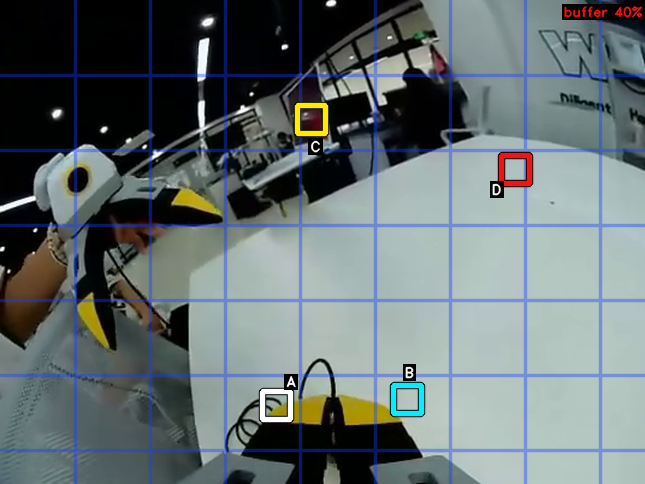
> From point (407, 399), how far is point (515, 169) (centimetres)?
56.6 centimetres
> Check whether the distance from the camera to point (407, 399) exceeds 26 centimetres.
no
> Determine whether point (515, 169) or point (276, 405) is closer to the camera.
point (276, 405)
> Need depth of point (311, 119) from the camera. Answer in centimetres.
70.5 centimetres
